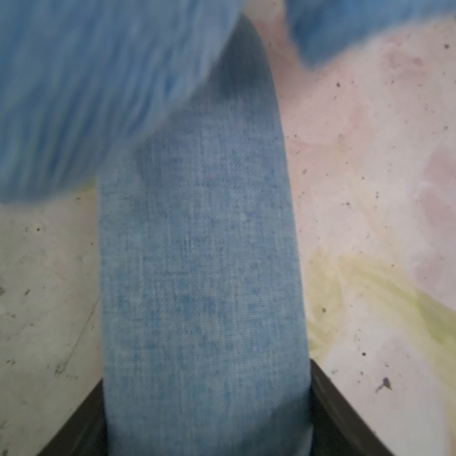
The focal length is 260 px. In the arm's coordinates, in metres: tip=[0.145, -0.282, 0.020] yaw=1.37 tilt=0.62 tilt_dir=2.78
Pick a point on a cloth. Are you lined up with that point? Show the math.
Cloth: pixel (206, 254)
Going straight down, the gripper lands at: (211, 365)
Offset right in the image ≈ -0.005 m
Offset up in the image ≈ 0.041 m
Image right, in the arm's axes = (cos(yaw), sin(yaw)) = (cos(1.37), sin(1.37)) = (0.199, 0.980)
Image up, in the arm's axes = (-sin(yaw), cos(yaw)) = (-0.980, 0.199)
Move = offset right × image right + offset up × image up = -0.005 × (0.199, 0.980) + 0.041 × (-0.980, 0.199) = (-0.041, 0.003) m
New position = tip + move = (0.145, -0.282) + (-0.041, 0.003) = (0.104, -0.279) m
Length of the move = √((-0.041)² + 0.003²) = 0.041 m
Lined up (within 0.02 m)? 0.041 ≥ 0.02, so no
